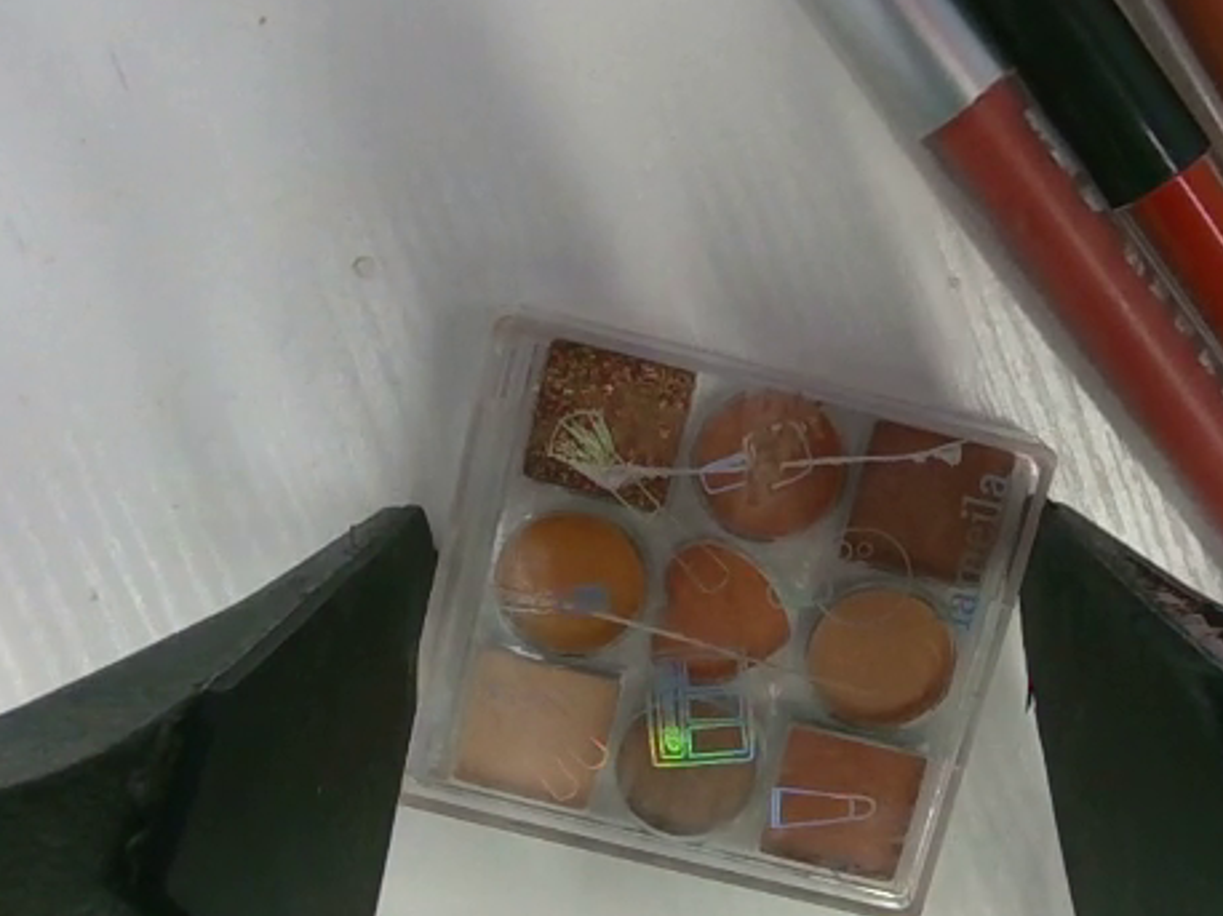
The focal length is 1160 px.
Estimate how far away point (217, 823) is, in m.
0.08
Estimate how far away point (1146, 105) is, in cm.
13.3
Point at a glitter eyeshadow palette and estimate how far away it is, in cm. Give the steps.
Pixel: (743, 532)
Edge pixels: (659, 862), (780, 375)
Apparent size = √((780 − 659)² + (862 − 375)²) = 502 px
Physical size ≈ 6.9 cm
Depth = focal length × physical size / apparent size = 1160 × 6.9 / 502 = 15.9 cm
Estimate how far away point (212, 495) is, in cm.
14.9
